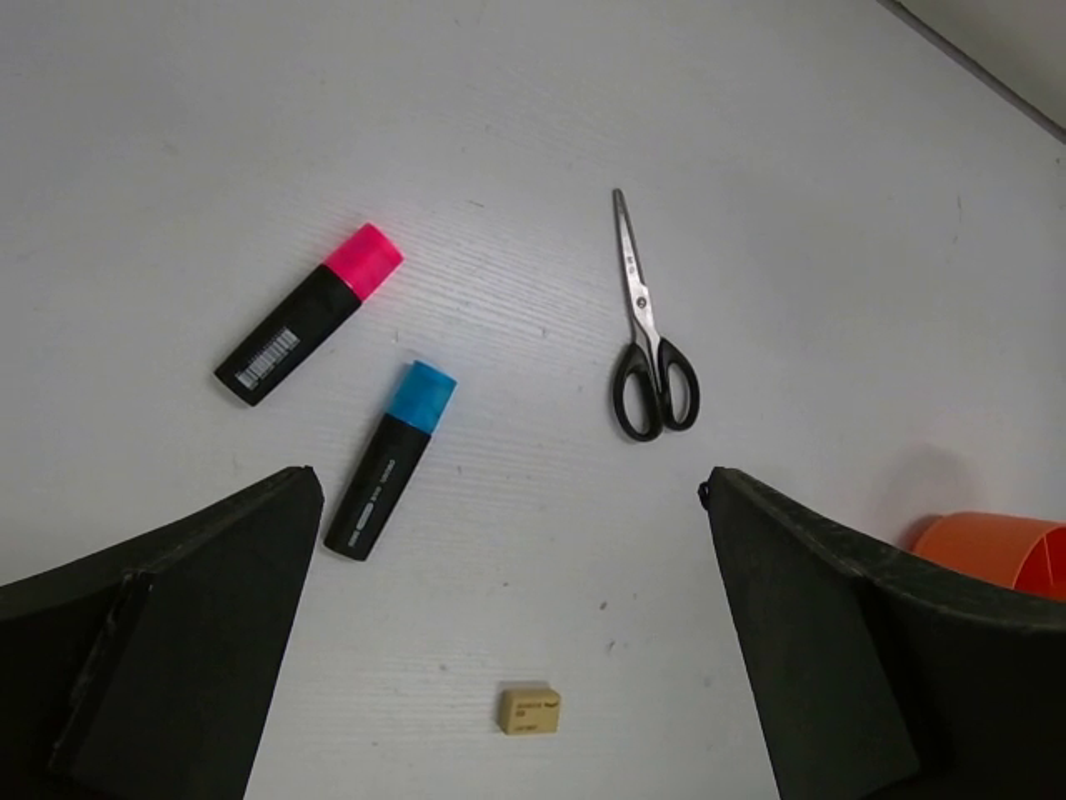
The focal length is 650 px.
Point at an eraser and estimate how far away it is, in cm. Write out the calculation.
Position in the image: (528, 710)
Opposite edges: (500, 711), (558, 711)
Apparent span = 558 - 500 = 58 px
Physical span ~ 3.5 cm
Depth = focal length * physical span / apparent span = 650 * 3.5 / 58 = 39.2 cm
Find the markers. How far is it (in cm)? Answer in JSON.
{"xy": [310, 312], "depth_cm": 30.8}
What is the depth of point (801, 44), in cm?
47.5
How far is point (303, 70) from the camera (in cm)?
31.8
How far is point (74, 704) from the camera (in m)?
0.072
